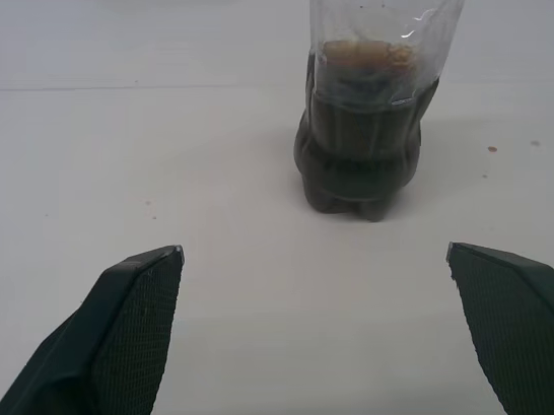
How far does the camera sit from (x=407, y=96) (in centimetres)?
17.2

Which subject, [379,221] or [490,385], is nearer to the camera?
[490,385]

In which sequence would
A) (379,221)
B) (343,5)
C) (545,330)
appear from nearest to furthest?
(545,330) → (343,5) → (379,221)

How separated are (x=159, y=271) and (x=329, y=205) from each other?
5.56 inches

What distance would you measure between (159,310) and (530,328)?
7.2cm

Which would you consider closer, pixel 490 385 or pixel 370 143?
pixel 490 385

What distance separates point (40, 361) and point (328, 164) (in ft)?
0.520

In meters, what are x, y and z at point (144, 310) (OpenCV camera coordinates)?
(-0.025, 0.020, 0.076)

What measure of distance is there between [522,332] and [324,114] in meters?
0.133

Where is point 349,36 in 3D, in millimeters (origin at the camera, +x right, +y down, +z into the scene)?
(29, -68, 160)

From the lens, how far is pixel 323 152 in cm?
19.8

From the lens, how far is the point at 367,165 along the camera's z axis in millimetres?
194

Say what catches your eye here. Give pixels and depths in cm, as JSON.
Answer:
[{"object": "dark brown drink", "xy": [359, 153], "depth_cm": 19.1}]

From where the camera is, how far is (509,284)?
7.5cm

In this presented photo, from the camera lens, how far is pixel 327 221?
0.704ft

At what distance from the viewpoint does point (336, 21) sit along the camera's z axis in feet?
0.522

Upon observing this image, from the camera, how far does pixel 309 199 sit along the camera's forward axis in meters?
0.221

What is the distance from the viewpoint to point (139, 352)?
73mm
